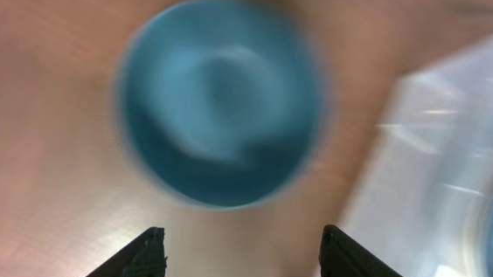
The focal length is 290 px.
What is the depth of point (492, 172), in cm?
26.6
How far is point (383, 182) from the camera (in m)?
0.319
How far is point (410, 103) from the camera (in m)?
0.326
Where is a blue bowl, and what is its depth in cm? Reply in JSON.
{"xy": [221, 97], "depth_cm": 28.6}
